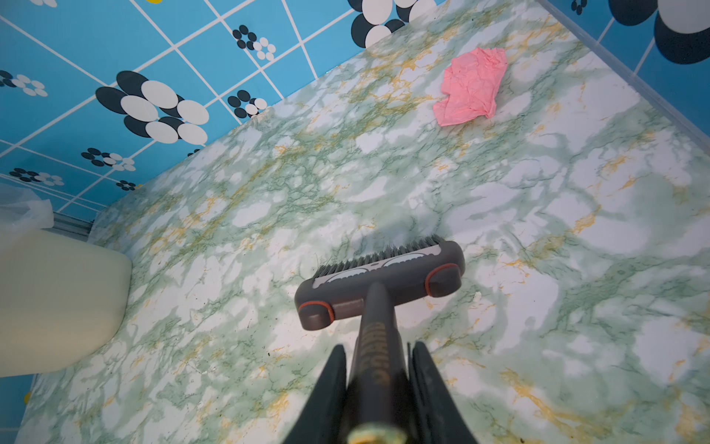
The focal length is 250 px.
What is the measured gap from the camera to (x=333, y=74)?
506mm

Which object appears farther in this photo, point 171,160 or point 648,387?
point 171,160

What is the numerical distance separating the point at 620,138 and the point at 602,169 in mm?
40

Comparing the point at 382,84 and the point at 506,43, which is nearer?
the point at 506,43

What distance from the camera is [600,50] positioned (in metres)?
0.366

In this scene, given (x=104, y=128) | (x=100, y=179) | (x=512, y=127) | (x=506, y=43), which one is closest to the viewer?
(x=512, y=127)

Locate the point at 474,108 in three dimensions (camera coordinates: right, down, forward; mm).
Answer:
(132, -133, 332)

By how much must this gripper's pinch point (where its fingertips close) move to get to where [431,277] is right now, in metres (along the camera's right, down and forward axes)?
(0.039, -0.011, 0.072)

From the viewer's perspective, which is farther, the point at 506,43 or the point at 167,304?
the point at 167,304

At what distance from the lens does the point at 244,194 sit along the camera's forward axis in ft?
1.537

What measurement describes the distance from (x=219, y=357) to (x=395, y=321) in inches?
14.12

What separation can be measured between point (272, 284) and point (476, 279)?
0.912 ft

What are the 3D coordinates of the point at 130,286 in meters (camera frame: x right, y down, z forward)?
(-0.488, 0.133, 0.496)

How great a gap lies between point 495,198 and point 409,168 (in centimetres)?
11.8

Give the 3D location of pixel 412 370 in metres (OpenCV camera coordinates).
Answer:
(0.013, 0.049, 0.084)

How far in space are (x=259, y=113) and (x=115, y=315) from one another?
45.3 cm

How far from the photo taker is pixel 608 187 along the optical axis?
253mm

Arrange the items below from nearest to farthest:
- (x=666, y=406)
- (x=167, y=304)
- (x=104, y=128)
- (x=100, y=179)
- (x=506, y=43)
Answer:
1. (x=666, y=406)
2. (x=506, y=43)
3. (x=167, y=304)
4. (x=104, y=128)
5. (x=100, y=179)

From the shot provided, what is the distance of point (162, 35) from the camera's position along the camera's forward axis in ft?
1.364

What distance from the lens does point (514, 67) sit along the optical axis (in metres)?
0.350

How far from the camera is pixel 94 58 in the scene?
16.56 inches

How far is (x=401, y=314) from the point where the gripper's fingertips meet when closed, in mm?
197

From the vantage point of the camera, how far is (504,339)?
0.781 feet

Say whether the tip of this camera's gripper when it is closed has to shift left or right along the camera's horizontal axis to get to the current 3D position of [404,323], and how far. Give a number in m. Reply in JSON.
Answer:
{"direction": "right", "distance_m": 0.034}

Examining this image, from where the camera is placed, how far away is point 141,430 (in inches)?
13.98

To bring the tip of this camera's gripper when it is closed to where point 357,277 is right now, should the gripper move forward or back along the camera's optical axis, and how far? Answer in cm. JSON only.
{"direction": "forward", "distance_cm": 7.4}

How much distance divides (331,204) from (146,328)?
38.9 cm
